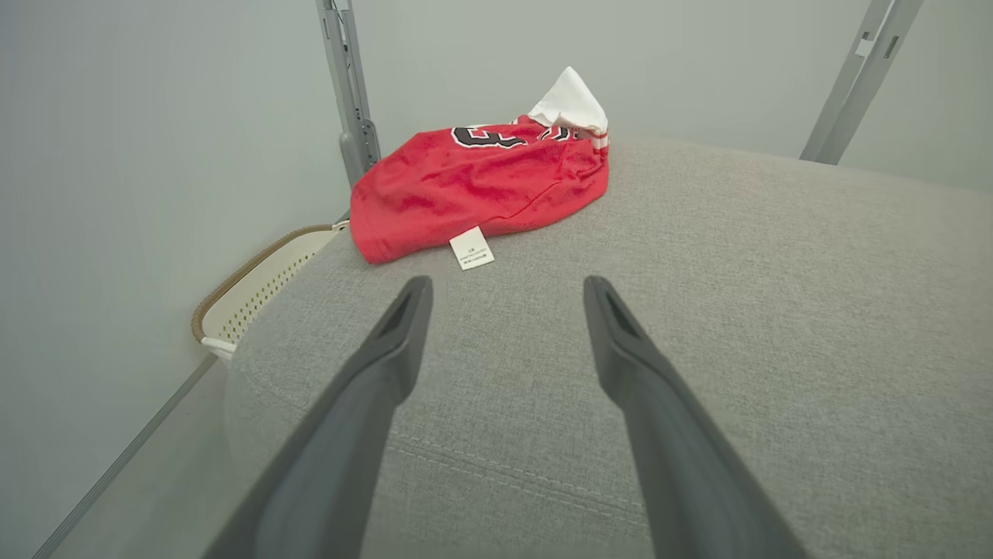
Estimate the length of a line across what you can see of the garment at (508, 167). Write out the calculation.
Actual size ≈ 26.8 cm
Endpoints: (353, 236), (606, 125)
Size in the image = √((606 - 353)² + (236 - 125)²) = 276 px
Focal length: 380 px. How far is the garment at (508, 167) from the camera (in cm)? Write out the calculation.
Distance = focal length × actual size / size in the image = 380 × 26.8 / 276 = 36.9 cm
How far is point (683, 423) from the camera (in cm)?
6.4
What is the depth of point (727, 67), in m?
0.694
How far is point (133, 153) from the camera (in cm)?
41.8
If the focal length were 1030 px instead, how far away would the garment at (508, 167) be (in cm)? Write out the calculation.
Distance = focal length × actual size / size in the image = 1030 × 26.8 / 276 = 100.0 cm
